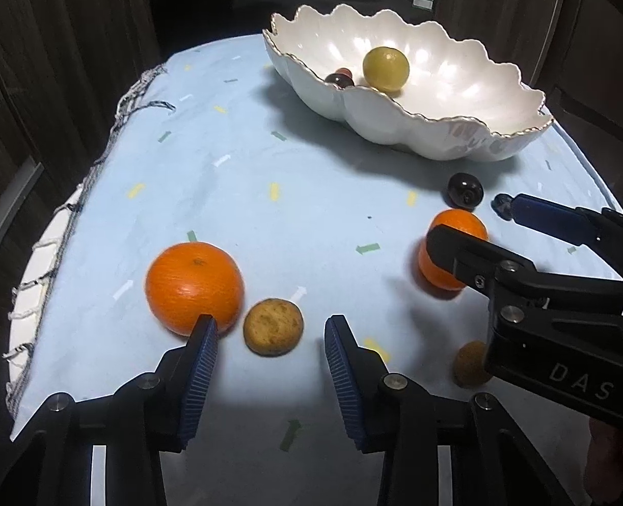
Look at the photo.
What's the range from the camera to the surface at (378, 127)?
Somewhere near 184 millimetres.

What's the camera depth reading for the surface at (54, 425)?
The surface at (54, 425) sits about 48 millimetres away.

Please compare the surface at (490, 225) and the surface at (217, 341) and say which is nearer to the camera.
Closer: the surface at (217, 341)

